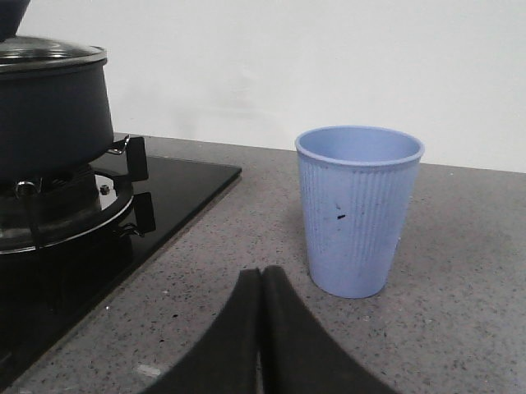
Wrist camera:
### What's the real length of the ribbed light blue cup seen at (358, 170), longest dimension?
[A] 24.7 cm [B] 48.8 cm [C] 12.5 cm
C

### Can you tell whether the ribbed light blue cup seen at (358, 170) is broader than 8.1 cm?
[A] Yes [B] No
B

